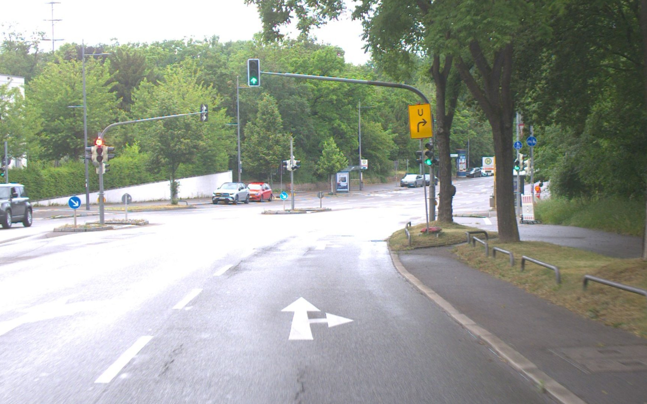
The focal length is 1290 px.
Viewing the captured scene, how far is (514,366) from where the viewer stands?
1103 centimetres

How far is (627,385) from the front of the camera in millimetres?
9715

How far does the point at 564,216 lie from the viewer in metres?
44.4

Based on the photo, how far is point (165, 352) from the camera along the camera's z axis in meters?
12.1

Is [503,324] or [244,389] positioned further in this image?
[503,324]

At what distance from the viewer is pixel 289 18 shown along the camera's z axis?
102ft

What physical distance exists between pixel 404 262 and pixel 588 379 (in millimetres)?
16443

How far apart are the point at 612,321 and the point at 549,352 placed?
2.53m

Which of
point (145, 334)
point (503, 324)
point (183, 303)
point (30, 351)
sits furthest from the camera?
point (183, 303)

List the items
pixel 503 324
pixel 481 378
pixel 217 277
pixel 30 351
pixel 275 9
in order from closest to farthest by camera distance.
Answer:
pixel 481 378 → pixel 30 351 → pixel 503 324 → pixel 217 277 → pixel 275 9

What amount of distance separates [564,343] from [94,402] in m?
5.04

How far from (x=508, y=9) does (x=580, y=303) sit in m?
11.1

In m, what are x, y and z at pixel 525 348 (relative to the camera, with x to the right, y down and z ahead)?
(1.89, 1.35, 12.05)

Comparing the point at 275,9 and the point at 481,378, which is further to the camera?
the point at 275,9

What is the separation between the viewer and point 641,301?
14858mm

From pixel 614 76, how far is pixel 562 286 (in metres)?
22.2

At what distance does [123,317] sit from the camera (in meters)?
15.5

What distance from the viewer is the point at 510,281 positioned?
806 inches

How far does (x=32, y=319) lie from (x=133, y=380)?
5.22m

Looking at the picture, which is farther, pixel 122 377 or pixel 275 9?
pixel 275 9

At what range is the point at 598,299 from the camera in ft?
51.4

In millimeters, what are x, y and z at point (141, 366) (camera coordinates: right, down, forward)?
(-1595, 1429, 11258)

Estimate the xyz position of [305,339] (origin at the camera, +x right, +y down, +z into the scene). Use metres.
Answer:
(-0.19, 1.41, 13.27)
